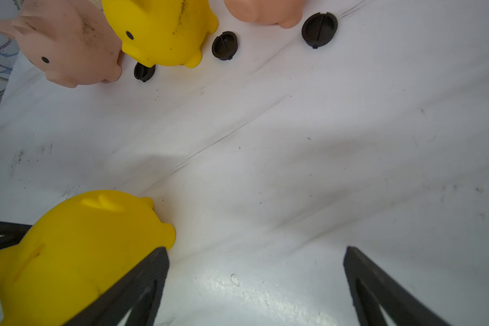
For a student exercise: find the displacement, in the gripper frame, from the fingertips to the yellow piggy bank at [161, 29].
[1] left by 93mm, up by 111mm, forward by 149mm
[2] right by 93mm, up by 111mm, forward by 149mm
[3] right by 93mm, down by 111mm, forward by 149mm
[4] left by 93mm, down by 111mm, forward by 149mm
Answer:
1
